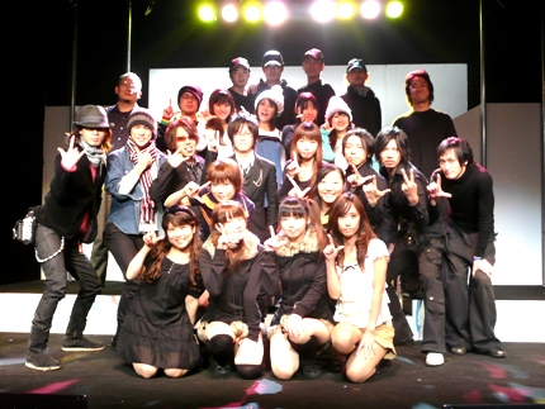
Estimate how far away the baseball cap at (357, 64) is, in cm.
675.0
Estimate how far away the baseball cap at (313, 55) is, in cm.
670.0
